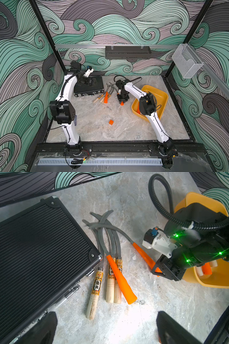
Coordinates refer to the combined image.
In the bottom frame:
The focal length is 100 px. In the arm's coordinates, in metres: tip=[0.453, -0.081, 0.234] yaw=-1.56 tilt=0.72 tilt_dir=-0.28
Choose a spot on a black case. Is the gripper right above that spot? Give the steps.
Black case: at (25, 258)
Where the gripper would land: (87, 291)
Error right in the image ~ -0.144 m
Error up in the image ~ 0.075 m
Image right, in the arm's axes = (cos(yaw), sin(yaw)) = (cos(-1.56), sin(-1.56)) = (0.011, -1.000)
Image up, in the arm's axes = (-sin(yaw), cos(yaw)) = (1.000, 0.011)
Move = error right * image right + error up * image up = -0.144 * (0.011, -1.000) + 0.075 * (1.000, 0.011) = (0.073, 0.145) m
New position = tip + move = (0.453, -0.081) + (0.073, 0.145) = (0.526, 0.064) m
Length of the move = sqrt(0.073**2 + 0.145**2) = 0.162 m
Lined up (within 0.02 m)? 0.162 >= 0.02, so no
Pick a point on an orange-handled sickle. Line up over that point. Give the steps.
Orange-handled sickle: at (144, 256)
Where the gripper would land: (87, 291)
Error right in the image ~ 0.197 m
Error up in the image ~ 0.108 m
Image right, in the arm's axes = (cos(yaw), sin(yaw)) = (cos(-1.56), sin(-1.56)) = (0.011, -1.000)
Image up, in the arm's axes = (-sin(yaw), cos(yaw)) = (1.000, 0.011)
Move = error right * image right + error up * image up = 0.197 * (0.011, -1.000) + 0.108 * (1.000, 0.011) = (0.110, -0.196) m
New position = tip + move = (0.453, -0.081) + (0.110, -0.196) = (0.563, -0.277) m
Length of the move = sqrt(0.110**2 + (-0.196)**2) = 0.225 m
Lined up already (within 0.02 m)? 0.225 >= 0.02, so no
